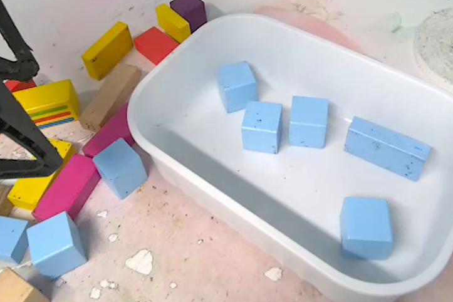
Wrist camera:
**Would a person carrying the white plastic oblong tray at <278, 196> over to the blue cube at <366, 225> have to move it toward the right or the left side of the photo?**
Right

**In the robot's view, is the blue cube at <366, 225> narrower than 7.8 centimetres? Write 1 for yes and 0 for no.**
1

